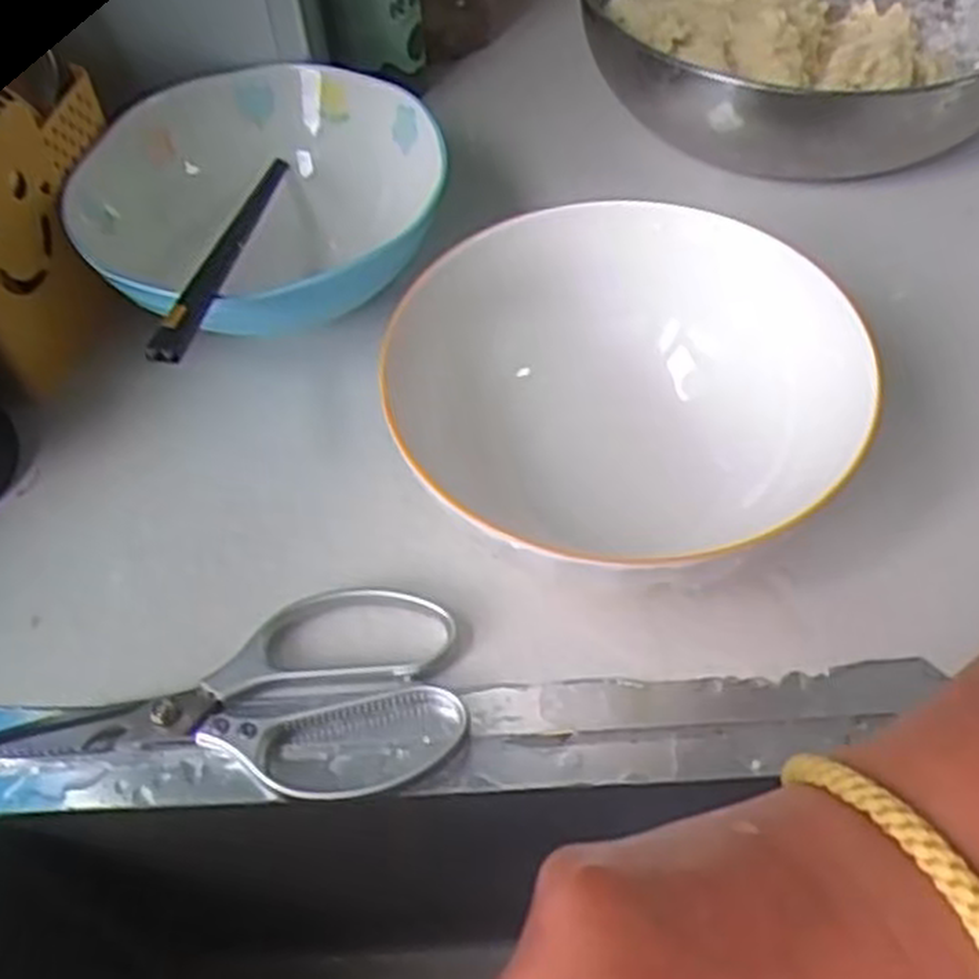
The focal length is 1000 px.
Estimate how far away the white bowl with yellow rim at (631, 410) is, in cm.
44.9
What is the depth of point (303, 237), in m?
0.525
